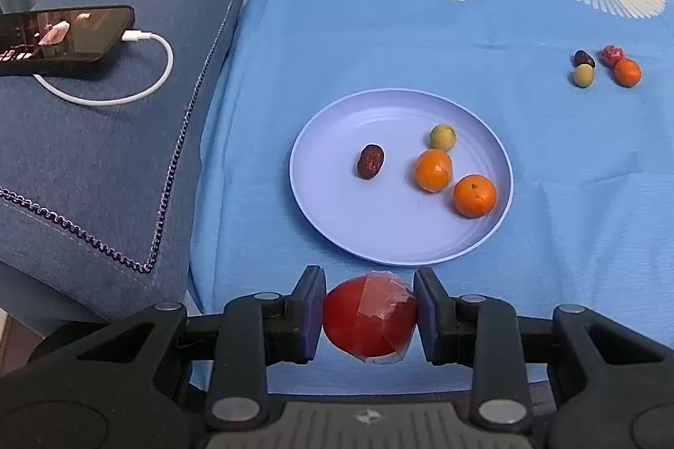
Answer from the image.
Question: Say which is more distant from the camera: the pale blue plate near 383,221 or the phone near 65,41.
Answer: the pale blue plate

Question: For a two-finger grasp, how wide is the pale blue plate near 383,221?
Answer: 0.201 m

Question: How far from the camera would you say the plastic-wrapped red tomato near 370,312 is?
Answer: 0.129 m

